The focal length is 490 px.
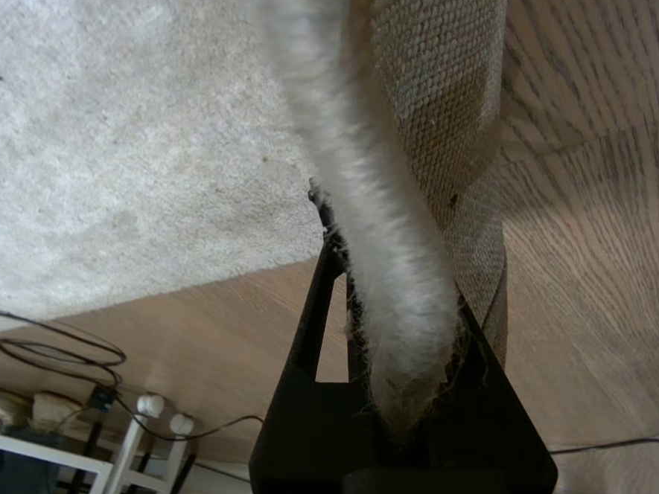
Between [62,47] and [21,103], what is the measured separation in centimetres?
7.2

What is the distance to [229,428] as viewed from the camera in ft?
3.748

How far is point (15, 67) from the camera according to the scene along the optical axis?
0.296 metres

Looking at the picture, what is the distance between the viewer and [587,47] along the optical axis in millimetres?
221

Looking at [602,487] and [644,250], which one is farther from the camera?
[602,487]

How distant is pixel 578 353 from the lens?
1.543 ft

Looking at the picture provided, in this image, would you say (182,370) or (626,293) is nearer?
(626,293)

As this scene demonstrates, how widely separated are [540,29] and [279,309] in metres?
0.385

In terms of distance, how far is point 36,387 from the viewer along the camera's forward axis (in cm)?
121.9

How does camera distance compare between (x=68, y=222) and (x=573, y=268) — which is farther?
(x=68, y=222)

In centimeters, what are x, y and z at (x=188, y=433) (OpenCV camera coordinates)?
(-35.5, 46.8, 118.0)

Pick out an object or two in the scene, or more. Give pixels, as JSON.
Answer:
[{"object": "tan woven backing", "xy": [445, 82]}]

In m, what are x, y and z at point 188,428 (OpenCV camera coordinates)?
(-0.347, 0.445, 1.155)

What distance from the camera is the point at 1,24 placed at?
0.887ft

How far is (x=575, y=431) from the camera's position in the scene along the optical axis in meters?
0.665

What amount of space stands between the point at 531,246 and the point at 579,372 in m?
0.241

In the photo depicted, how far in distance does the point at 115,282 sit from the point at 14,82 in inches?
11.06

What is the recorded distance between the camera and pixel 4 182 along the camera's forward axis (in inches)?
16.18
